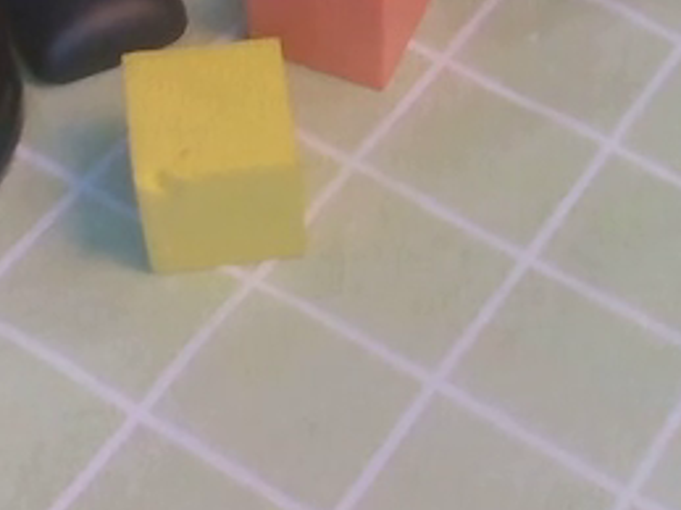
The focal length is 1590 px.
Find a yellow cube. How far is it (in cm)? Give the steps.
Location: (214, 145)
Edges: (199, 49), (230, 263)
Size in the image = sqrt((230 - 199)**2 + (263 - 49)**2) = 216 px
True size ~ 4.8 cm
Distance from the camera = focal length * true size / size in the image = 1590 * 4.8 / 216 = 35.3 cm
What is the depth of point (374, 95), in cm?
39.8
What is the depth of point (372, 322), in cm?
36.0
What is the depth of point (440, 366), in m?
0.355
